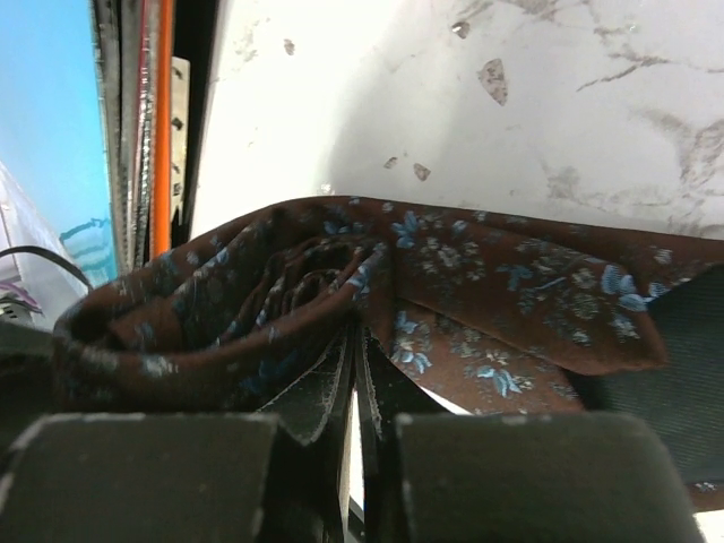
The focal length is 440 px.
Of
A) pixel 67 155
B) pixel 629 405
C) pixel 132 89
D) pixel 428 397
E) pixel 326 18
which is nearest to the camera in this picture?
pixel 428 397

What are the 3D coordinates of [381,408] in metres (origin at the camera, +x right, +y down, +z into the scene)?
(0.004, 0.025, 0.080)

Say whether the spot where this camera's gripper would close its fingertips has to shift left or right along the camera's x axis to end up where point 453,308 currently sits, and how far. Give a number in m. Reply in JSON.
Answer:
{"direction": "right", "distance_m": 0.030}

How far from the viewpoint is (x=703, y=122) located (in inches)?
3.51

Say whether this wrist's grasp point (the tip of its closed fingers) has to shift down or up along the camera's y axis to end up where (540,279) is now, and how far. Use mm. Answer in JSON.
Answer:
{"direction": "up", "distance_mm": 19}

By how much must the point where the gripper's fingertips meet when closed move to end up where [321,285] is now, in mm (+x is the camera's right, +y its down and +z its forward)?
(-10, -17, -7)

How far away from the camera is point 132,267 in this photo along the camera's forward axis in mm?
240

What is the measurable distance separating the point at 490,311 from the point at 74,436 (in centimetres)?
10.8

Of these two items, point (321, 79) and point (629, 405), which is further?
point (321, 79)

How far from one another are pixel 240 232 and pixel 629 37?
11.3cm

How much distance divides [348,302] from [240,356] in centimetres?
4.0

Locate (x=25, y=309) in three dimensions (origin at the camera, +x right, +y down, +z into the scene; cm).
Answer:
(-44.7, 4.9, 58.4)

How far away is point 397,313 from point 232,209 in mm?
104

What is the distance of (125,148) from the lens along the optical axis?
0.180 metres

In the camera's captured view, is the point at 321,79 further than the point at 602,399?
Yes

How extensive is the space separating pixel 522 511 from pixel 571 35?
103 mm

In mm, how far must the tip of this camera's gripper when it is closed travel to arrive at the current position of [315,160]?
65

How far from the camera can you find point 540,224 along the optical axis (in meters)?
0.115

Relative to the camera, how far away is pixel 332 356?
11.1 centimetres

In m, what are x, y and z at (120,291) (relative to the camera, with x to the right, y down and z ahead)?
(-0.053, 0.004, 0.096)

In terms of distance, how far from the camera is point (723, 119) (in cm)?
8.7

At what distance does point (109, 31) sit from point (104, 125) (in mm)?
37

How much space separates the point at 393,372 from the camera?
0.100m

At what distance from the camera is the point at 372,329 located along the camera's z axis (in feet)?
0.454

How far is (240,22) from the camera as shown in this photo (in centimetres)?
15.8

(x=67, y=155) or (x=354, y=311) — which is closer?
(x=354, y=311)

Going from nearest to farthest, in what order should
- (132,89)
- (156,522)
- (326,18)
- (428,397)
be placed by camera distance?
(156,522), (428,397), (326,18), (132,89)
